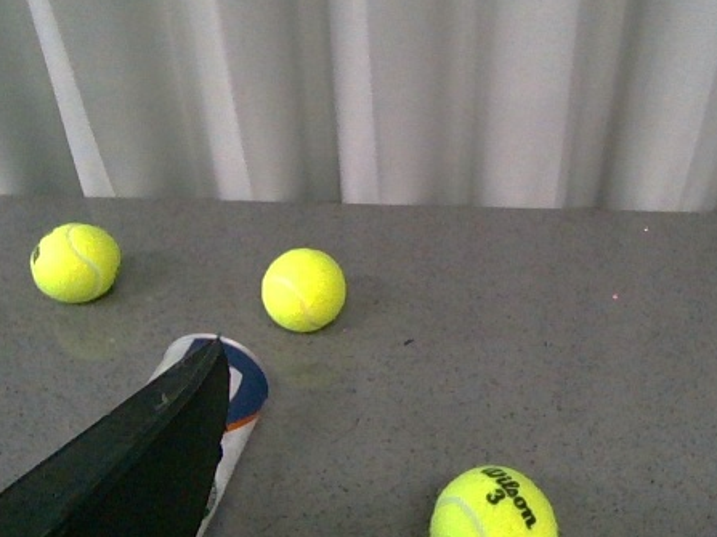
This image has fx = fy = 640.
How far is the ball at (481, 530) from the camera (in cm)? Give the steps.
Real size ≈ 6.8 cm
Opposite edges: (429, 530), (557, 530)
Apparent size = 557 - 429 = 128 px
Depth = focal length × real size / apparent size = 640 × 6.8 / 128 = 34.0 cm
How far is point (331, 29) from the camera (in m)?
0.630
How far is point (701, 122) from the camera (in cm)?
66.9
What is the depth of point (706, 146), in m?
0.690
